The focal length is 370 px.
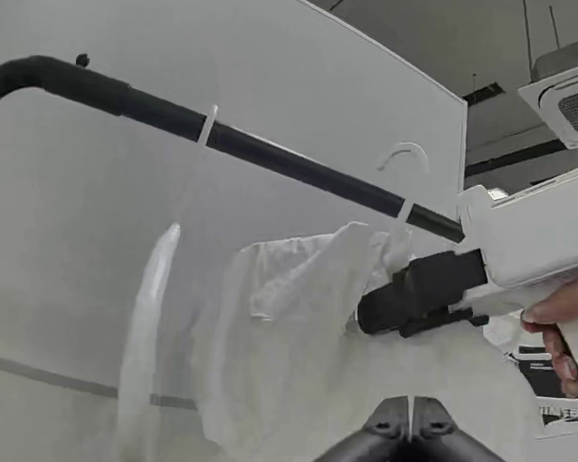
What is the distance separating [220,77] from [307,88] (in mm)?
159

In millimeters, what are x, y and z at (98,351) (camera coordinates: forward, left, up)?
(502, 291, -166)

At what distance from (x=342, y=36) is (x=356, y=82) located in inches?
4.27

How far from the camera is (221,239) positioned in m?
0.57

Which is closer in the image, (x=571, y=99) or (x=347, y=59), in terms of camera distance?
(x=347, y=59)

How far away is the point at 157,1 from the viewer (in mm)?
561

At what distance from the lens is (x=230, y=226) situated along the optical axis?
1.892 feet

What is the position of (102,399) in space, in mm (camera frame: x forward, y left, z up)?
(491, 295, -236)

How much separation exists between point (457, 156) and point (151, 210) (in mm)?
651

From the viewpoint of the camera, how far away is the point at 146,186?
557mm

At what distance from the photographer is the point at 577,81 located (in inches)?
78.88

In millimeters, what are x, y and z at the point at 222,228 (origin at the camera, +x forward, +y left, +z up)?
(573, 103, 4)

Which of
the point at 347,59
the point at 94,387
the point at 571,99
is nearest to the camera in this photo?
the point at 94,387

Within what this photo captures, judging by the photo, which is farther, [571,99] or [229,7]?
[571,99]

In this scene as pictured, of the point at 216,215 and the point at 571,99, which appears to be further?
the point at 571,99

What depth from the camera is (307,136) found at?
2.098 feet

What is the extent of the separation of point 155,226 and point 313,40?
1.459 feet

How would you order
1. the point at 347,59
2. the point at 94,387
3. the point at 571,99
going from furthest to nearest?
the point at 571,99, the point at 347,59, the point at 94,387

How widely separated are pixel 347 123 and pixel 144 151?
0.36m

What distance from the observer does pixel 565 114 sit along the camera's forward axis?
2368mm

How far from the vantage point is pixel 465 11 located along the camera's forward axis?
315.6 centimetres

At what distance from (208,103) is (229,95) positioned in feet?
0.13

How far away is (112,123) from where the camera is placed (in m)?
0.53
